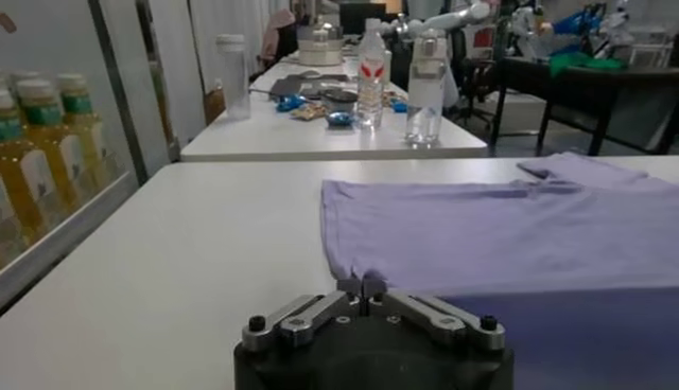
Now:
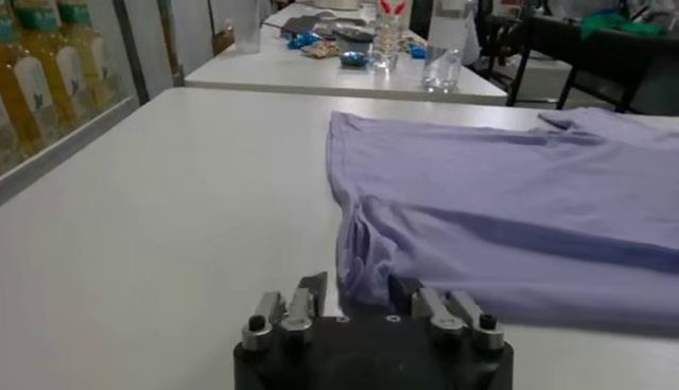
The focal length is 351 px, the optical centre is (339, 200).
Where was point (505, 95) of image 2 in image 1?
[485, 146]
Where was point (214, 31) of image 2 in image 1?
[205, 90]
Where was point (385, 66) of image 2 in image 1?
[370, 123]
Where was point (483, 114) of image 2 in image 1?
[465, 169]
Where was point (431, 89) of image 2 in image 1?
[415, 145]
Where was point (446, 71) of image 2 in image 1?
[427, 126]
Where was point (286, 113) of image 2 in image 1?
[280, 183]
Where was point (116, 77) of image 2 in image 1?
[114, 155]
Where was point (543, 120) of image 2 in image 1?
[523, 169]
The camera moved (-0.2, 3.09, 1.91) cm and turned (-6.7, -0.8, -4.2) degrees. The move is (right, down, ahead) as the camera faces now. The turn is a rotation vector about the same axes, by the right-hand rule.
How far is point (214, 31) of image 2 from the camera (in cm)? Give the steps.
Same point in image 1: (205, 90)
Lens distortion: small
With the camera's turn undone = (205, 90) rotated by (6.7, 0.8, 4.2) degrees = (215, 34)
Parallax in y = 34 − 31 = 3 px, too small to triangulate
Depth ≈ 269.6 cm
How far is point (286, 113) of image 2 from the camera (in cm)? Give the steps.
Same point in image 1: (280, 183)
Lens distortion: small
With the camera's turn undone = (280, 183) rotated by (6.7, 0.8, 4.2) degrees = (287, 137)
Parallax in y = 137 − 113 = 24 px
Pixels from centre = 137 − 200 = -63 px
Depth = (focal length × move down − pixels from centre × move ahead) / parallax = (351 × 3.09 − (-63) × 1.91) / 24 = (1084.59 − (-120.33)) / 24 = 1204.92 / 24 = 50.2 cm
